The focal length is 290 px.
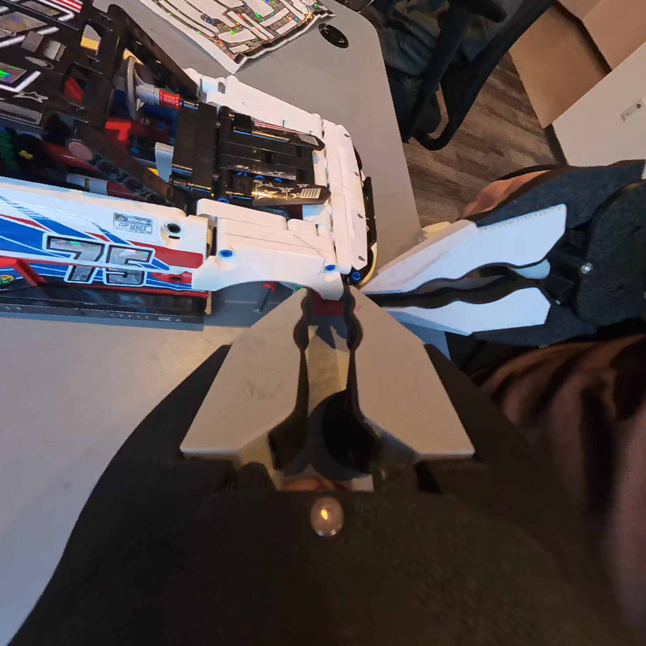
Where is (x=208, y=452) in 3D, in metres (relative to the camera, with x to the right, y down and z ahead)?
(-0.025, 0.029, 0.065)

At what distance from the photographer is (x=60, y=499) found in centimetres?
11.1

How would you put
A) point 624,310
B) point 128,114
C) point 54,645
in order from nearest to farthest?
point 54,645, point 128,114, point 624,310

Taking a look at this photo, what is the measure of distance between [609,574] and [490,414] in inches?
8.17

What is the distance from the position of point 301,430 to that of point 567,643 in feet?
0.186

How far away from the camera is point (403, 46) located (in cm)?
69.7

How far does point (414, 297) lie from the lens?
0.497 feet

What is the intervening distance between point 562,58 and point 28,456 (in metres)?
4.948

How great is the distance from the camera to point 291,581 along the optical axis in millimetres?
44

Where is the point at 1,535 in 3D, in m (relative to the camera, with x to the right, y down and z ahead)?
(-0.111, 0.073, 0.103)

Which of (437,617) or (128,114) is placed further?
(128,114)

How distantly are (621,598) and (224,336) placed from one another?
0.894 ft

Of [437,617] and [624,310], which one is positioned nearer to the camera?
[437,617]

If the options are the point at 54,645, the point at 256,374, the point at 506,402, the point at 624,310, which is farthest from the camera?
the point at 506,402

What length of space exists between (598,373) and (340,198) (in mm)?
234

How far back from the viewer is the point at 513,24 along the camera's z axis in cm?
62.7

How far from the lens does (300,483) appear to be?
0.143 metres

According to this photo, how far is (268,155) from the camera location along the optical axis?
0.457 feet

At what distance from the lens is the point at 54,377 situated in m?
0.122

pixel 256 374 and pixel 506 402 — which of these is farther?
pixel 506 402

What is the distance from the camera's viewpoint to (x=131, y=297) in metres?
0.132

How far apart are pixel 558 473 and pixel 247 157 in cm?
28.1

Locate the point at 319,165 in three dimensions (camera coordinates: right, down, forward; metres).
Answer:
(-0.002, -0.087, 0.156)
